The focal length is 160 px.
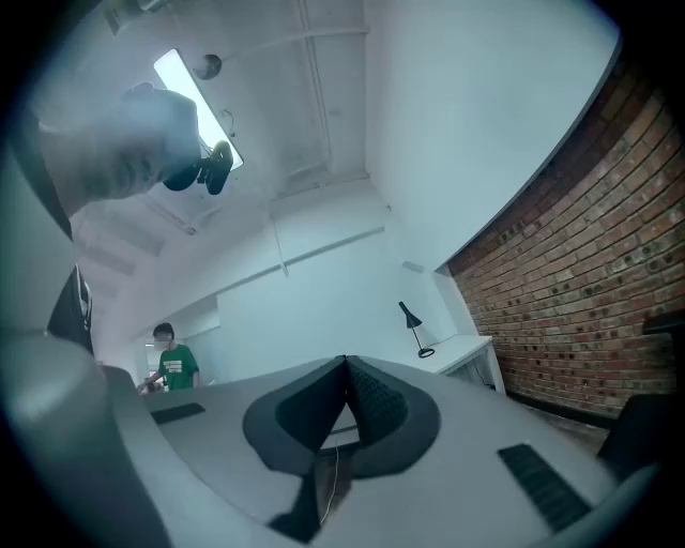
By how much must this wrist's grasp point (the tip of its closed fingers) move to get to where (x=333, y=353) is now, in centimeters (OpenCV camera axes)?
(-13.3, 64.7, 125.9)

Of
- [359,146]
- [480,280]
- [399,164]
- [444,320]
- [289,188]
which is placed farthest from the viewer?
[289,188]

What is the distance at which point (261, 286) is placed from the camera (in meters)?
1.623

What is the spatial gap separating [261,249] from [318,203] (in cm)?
86.0

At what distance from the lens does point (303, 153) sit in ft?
5.032

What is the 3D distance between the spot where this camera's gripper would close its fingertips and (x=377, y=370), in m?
0.033

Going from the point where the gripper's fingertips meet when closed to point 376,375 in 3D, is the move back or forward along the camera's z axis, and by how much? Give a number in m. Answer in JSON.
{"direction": "back", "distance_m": 0.029}

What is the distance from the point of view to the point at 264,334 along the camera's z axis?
57.25 inches

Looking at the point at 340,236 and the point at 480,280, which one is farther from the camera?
the point at 340,236

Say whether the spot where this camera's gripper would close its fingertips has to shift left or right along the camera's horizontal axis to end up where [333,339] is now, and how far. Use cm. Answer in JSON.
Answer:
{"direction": "left", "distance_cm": 13.4}

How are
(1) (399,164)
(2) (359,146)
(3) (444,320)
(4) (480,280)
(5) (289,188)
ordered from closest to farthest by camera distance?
(4) (480,280)
(1) (399,164)
(3) (444,320)
(2) (359,146)
(5) (289,188)

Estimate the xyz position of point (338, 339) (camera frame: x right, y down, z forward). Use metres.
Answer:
(-0.092, 0.580, 1.403)

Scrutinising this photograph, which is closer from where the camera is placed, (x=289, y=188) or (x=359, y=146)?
(x=359, y=146)

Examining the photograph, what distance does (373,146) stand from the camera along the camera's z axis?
1.471 meters

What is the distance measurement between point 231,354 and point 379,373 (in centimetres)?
198.5

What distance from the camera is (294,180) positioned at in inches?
71.59

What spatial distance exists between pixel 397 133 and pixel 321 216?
113.6 cm

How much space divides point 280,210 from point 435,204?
1716 millimetres

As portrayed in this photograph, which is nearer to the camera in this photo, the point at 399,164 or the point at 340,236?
the point at 399,164

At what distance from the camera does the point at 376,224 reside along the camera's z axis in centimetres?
170.0

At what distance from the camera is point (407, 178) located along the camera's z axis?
1225 mm

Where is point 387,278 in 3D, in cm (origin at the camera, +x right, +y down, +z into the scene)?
(38.3, 3.1, 156.2)

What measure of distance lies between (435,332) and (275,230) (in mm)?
2007

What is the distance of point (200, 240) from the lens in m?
1.845

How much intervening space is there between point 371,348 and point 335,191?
1.825 m

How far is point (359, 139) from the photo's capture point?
150.9 cm

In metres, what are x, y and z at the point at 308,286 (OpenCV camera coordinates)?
(-0.402, 0.107, 1.590)
